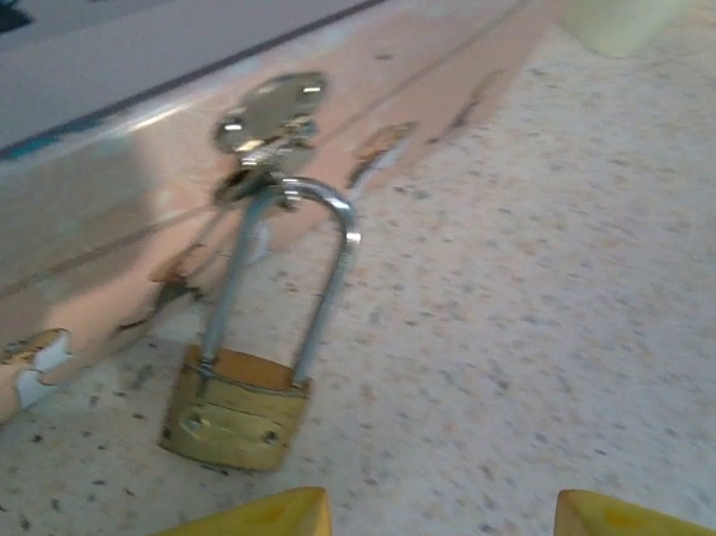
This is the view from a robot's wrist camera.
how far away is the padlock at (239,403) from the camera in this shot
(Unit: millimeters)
About 124 millimeters.
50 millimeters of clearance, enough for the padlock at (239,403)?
yes
